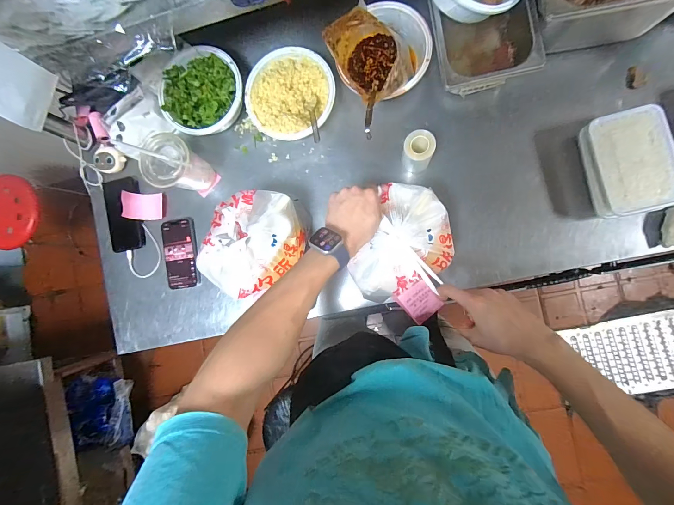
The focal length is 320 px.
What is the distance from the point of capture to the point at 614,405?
1.131 feet

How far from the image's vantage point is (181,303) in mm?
705

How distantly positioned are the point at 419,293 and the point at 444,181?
23.4 centimetres

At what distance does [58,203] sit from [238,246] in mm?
1778

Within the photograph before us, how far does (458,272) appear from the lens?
2.042 feet

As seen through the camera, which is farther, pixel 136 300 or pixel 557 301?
pixel 557 301

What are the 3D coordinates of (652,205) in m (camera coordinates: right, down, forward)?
(0.517, -0.077, 0.521)

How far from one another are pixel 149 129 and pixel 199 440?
638 millimetres

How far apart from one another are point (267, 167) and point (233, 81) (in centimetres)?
17.6

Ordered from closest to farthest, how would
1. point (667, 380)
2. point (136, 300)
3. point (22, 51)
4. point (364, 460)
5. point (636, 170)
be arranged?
point (364, 460) < point (22, 51) < point (636, 170) < point (136, 300) < point (667, 380)

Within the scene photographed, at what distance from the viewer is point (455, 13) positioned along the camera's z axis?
1.719ft

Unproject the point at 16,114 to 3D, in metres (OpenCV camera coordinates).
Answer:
(-0.415, -0.179, 0.427)

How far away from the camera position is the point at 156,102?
0.670 metres

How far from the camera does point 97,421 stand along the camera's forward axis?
4.188 ft

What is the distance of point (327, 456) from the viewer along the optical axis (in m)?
0.327

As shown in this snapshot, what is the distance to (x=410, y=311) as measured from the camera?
537mm

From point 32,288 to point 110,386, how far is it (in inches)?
36.06

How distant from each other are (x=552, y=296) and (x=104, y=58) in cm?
155.2

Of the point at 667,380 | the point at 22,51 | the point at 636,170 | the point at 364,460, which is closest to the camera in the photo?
the point at 364,460

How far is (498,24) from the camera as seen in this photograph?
22.50 inches

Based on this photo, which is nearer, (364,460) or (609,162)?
(364,460)

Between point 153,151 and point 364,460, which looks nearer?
point 364,460

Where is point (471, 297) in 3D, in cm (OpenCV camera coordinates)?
(19.1, 6.4, 45.5)
